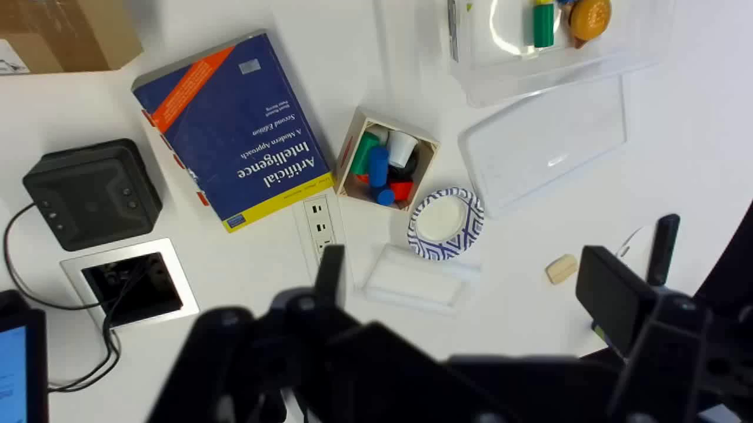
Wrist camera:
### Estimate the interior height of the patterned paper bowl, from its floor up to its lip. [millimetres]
30

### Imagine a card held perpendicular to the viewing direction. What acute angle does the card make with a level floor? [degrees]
32

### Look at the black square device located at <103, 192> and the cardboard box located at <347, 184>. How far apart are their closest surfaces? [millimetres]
255

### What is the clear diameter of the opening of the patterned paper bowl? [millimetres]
136

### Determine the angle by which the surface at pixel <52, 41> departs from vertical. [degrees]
78

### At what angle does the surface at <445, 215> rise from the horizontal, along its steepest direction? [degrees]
1

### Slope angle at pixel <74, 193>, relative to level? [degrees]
0

